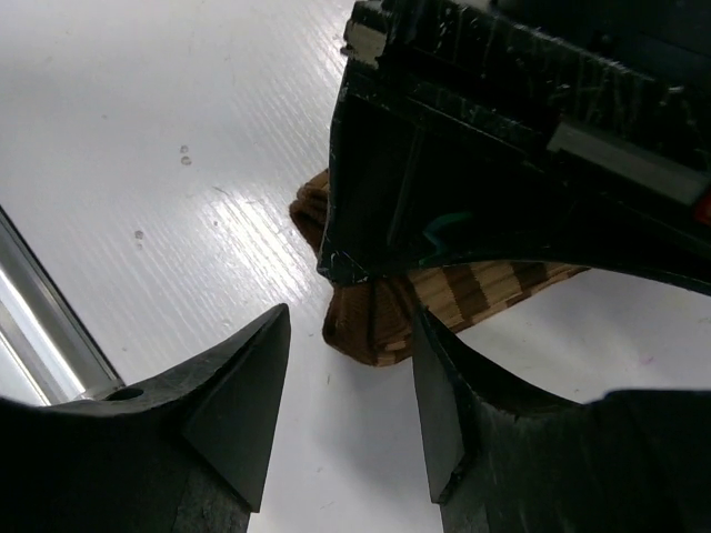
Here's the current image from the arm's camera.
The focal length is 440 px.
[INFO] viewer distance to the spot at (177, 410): 6.5 cm
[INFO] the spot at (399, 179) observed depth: 12.2 cm
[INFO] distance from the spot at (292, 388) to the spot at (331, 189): 9.2 cm
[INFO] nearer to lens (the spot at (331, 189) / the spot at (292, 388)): the spot at (331, 189)
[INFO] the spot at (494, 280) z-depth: 16.8 cm
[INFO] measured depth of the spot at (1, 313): 19.6 cm
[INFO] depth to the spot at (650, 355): 17.0 cm
